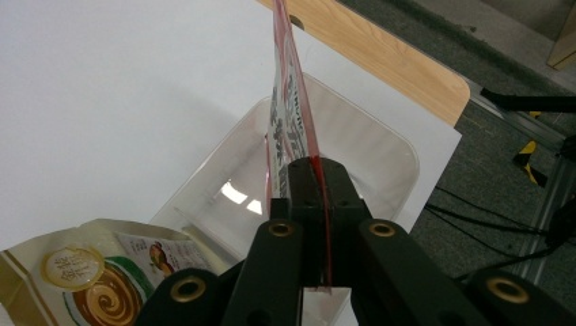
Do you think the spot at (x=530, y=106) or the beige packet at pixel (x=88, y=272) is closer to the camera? the beige packet at pixel (x=88, y=272)
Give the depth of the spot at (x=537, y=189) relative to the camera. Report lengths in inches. 40.1 inches
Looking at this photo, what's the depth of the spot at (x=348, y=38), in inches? 15.4 inches
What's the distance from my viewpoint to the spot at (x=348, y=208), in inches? 3.1 inches
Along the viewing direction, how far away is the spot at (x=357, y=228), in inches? 2.8 inches
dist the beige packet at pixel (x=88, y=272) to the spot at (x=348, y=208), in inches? 4.8 inches
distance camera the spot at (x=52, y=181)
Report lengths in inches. 11.0 inches
